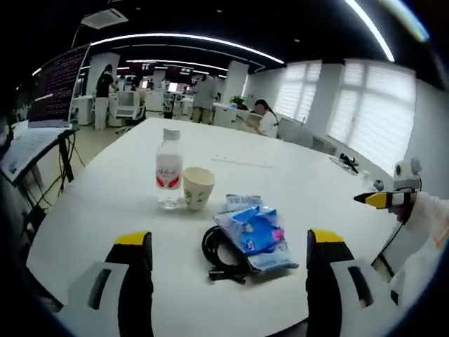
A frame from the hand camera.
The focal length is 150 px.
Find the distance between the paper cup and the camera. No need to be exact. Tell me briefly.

Around 31 cm.

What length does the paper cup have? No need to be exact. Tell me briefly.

Around 10 cm, longest side.

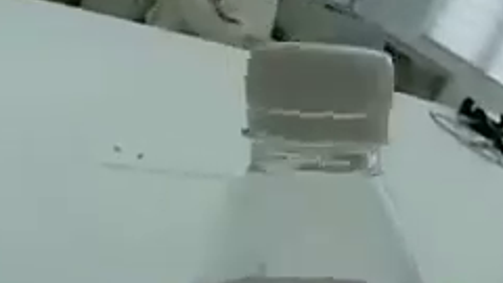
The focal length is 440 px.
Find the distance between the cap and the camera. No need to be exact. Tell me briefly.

Around 9 cm.

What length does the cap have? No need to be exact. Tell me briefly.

Around 3 cm, longest side.

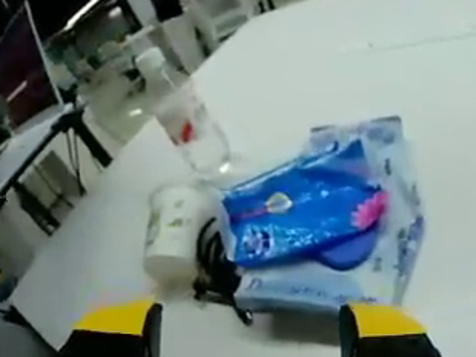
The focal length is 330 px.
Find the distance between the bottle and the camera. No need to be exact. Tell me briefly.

Around 37 cm.

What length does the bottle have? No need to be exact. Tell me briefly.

Around 18 cm, longest side.

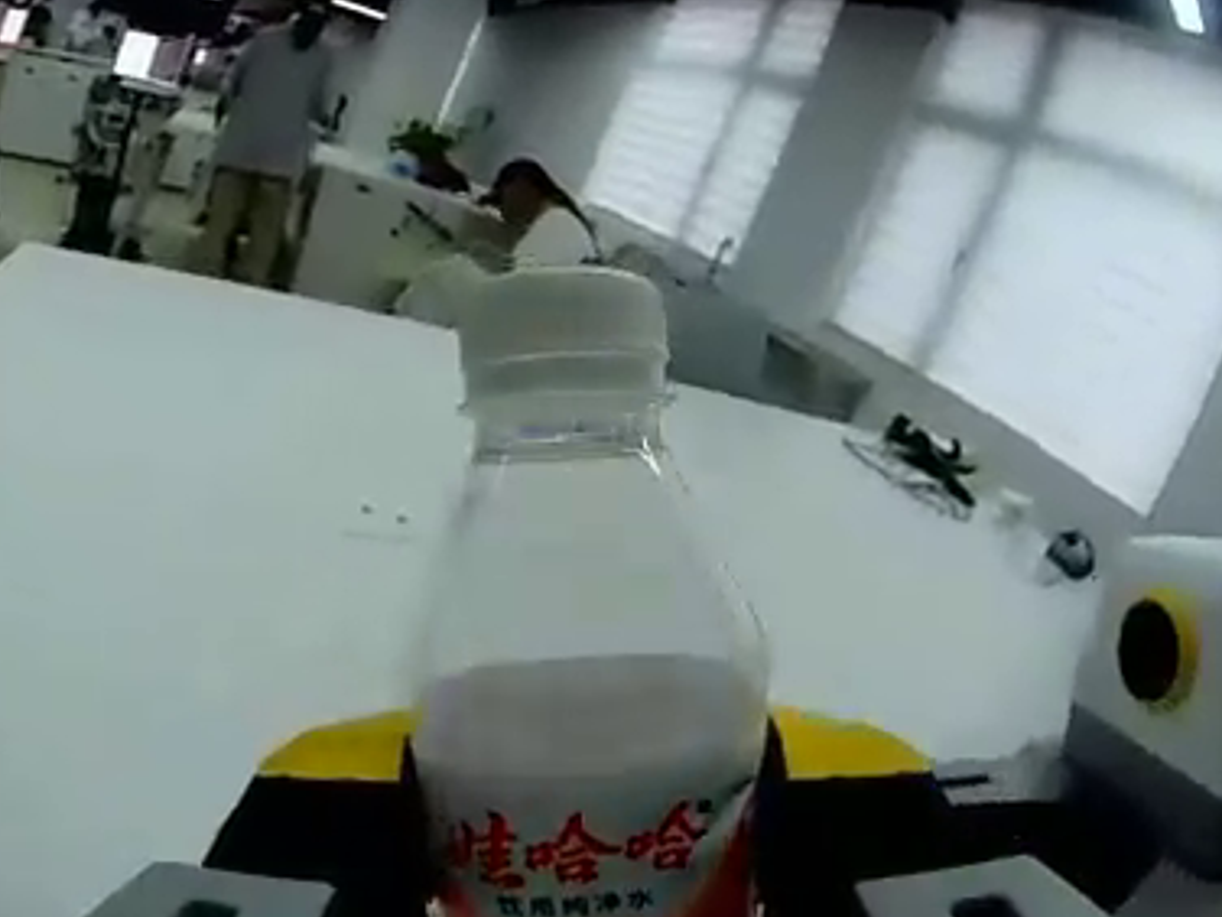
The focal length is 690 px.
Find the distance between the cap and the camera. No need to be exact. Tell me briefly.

Around 9 cm.

